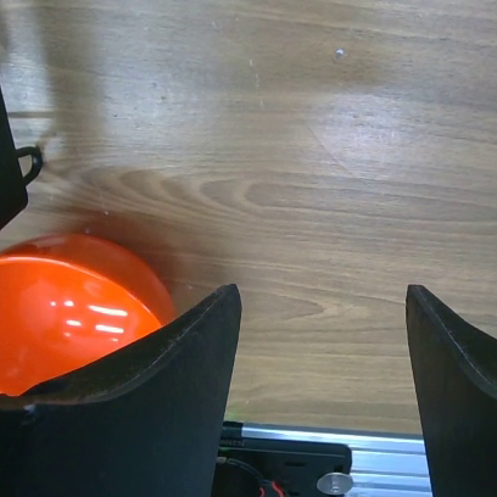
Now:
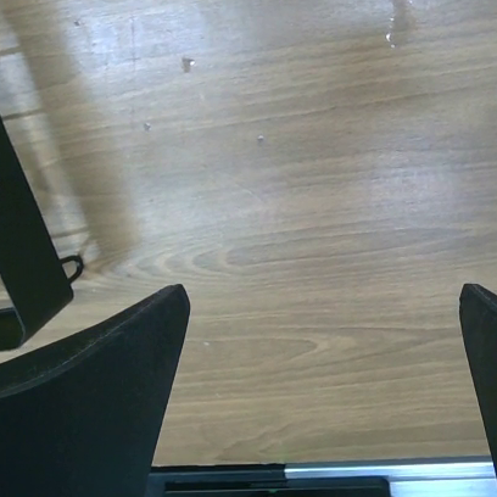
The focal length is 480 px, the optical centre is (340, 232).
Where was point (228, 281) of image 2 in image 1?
[239, 221]
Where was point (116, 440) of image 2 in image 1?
on the gripper
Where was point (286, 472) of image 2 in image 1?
[243, 430]
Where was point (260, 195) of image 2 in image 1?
[314, 125]
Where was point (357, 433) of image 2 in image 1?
[336, 402]
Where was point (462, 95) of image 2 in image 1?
out of view
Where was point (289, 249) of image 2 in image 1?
[328, 198]
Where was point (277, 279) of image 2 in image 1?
[301, 230]
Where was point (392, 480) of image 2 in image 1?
[356, 449]
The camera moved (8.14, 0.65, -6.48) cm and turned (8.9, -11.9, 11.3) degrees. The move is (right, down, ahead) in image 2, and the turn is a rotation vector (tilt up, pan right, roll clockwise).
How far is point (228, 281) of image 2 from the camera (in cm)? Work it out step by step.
Match in image 1: (239, 221)
Lens distortion: small
Corrected for the turn = (239, 221) rotated by (-8.9, 11.9, -11.3) degrees = (346, 305)
Parallax in x = 346 - 228 = 118 px
Pixels from centre = 346 - 340 = 6 px
Depth = (focal length * move right - pixels from centre * move ahead) / parallax = (480 * 8.14 - 6 * (-6.48)) / 118 = (3907.2 - (-38.88)) / 118 = 3946.08 / 118 = 33.4 cm
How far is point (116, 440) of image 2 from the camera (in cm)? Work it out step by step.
Match in image 1: it moves with the camera, so can't triangulate
Depth by eye: about 10.2 cm
